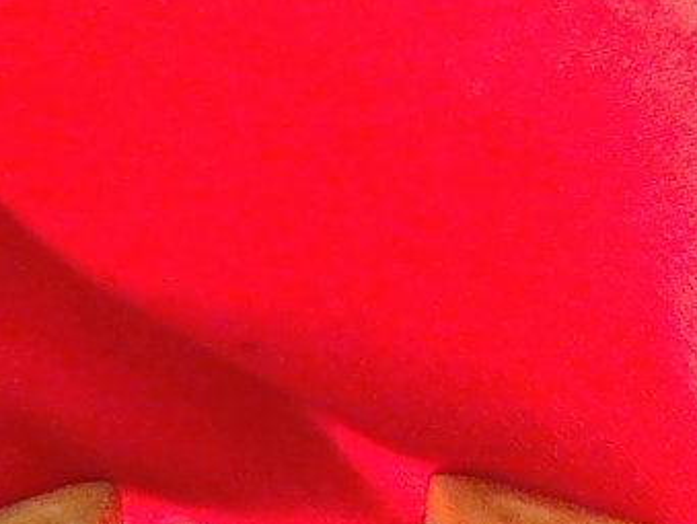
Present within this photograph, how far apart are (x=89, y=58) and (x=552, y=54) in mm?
43

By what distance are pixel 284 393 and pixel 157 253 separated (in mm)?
21

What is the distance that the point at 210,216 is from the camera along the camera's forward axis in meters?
0.07

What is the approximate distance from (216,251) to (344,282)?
0.041 ft

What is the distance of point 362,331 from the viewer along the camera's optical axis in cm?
8.0

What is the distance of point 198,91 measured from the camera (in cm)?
7.0

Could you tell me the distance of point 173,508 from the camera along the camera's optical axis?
84 millimetres

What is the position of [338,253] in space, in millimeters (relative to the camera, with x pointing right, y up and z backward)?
(-1, 1, -77)

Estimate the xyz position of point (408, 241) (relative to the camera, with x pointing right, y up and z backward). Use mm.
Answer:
(5, 2, -77)

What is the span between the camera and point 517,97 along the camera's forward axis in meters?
0.08

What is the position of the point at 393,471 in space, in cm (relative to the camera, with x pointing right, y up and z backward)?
(0.5, -2.3, -8.9)

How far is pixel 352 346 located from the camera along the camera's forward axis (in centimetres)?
8.0

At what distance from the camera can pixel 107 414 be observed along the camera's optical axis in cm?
7.9

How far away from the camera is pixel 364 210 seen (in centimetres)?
7.6

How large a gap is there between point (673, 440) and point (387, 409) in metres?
0.03

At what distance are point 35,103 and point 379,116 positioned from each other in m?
0.03

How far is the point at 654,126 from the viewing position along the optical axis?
0.08 m
